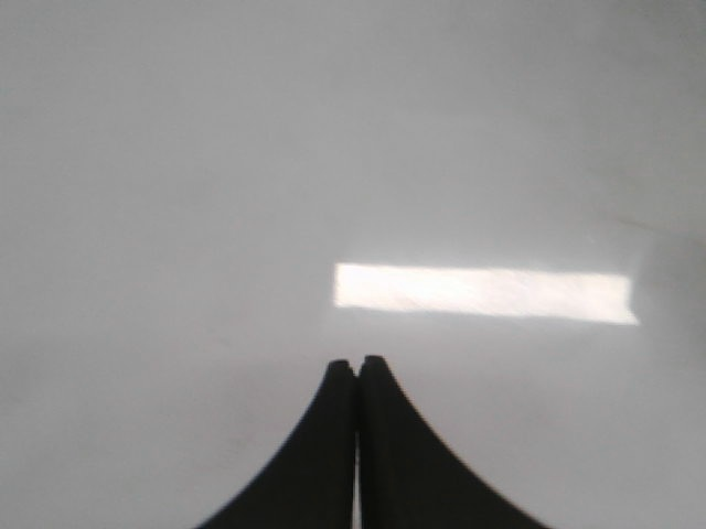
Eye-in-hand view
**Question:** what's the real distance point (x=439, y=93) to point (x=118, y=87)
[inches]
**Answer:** 7.6in

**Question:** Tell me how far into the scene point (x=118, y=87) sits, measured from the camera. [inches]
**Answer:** 13.0in

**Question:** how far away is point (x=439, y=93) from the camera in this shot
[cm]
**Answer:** 28.5cm

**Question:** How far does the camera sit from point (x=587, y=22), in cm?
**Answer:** 29.1cm

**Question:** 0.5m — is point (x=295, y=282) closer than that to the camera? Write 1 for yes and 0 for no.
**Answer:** 1

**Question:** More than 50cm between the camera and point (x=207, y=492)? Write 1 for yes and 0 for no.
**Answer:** 0

